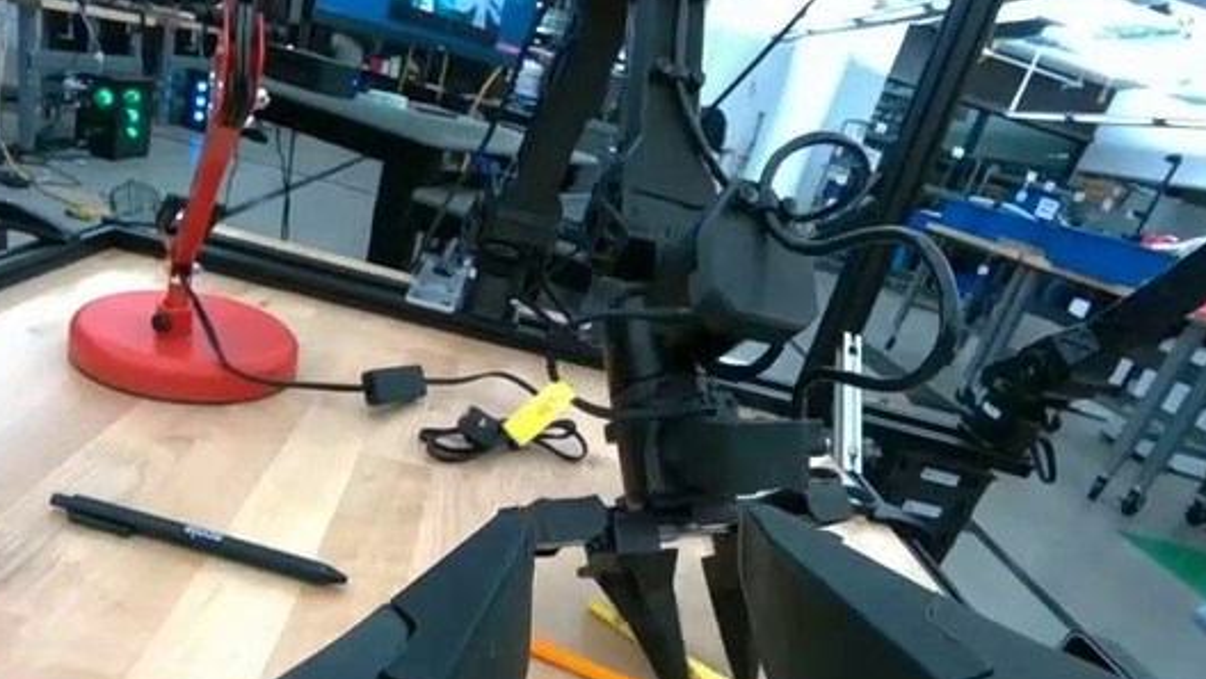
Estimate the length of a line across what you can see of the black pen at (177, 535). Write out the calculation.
True size ~ 14.8 cm
Opposite edges: (52, 503), (346, 579)
Size in pixels = sqrt((346 - 52)**2 + (579 - 503)**2) = 304 px
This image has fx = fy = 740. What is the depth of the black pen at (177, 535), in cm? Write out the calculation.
Depth = focal length * true size / size in pixels = 740 * 14.8 / 304 = 36.0 cm
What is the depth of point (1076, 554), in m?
3.225
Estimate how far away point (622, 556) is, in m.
0.355
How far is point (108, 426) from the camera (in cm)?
43.5
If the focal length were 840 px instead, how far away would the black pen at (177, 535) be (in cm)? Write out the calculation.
Depth = focal length * true size / size in pixels = 840 * 14.8 / 304 = 40.9 cm
